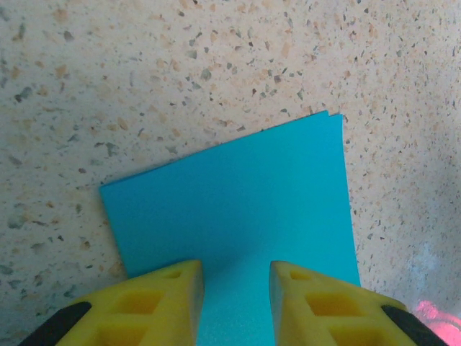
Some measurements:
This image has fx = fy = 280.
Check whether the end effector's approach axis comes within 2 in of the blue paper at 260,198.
Yep.
